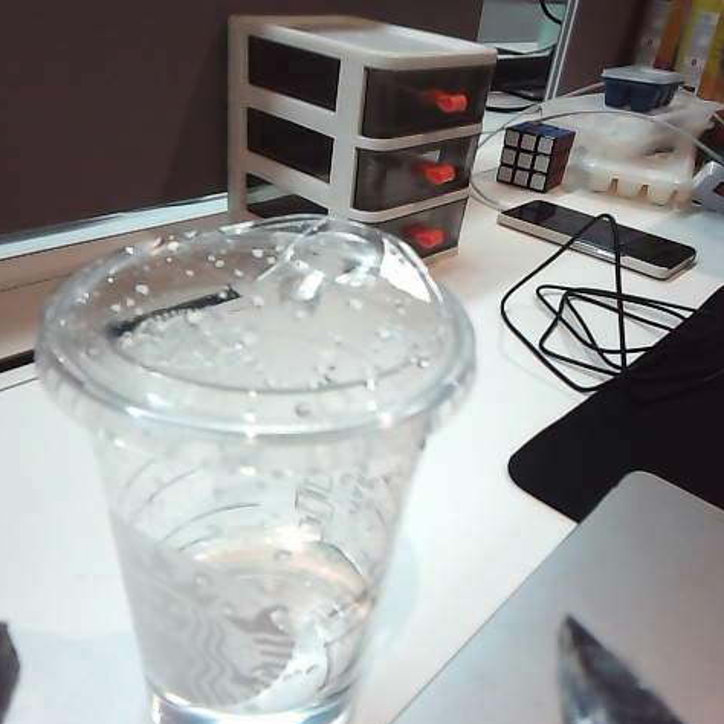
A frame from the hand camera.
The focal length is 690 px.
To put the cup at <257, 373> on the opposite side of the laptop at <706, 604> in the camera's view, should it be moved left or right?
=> right
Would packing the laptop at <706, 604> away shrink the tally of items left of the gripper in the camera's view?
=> no
